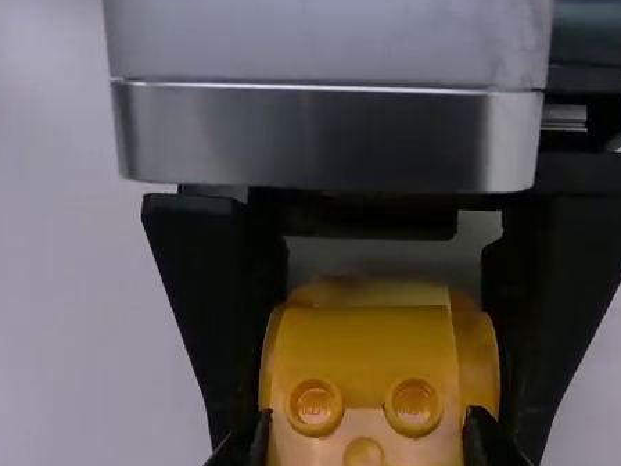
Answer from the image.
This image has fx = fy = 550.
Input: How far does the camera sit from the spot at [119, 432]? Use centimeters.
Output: Around 15.3cm
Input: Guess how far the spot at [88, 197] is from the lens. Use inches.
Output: Around 7.9in
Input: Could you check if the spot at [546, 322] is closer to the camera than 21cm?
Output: Yes
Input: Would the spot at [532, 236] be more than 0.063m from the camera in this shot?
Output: Yes
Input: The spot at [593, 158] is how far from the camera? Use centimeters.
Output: Around 10.0cm
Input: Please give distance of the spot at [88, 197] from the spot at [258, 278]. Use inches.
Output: Around 4.3in
